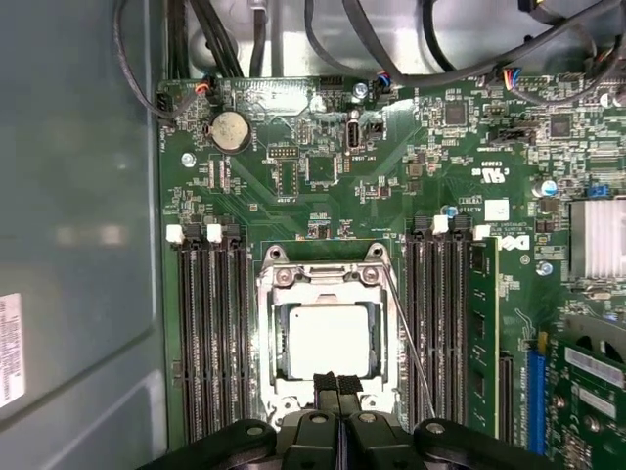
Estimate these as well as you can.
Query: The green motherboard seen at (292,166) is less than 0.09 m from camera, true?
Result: No.
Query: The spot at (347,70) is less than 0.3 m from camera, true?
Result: Yes.
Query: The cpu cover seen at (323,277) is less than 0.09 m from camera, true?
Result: No.
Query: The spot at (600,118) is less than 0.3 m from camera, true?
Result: Yes.
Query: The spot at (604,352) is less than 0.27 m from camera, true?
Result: Yes.
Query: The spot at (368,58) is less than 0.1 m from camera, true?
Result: No.
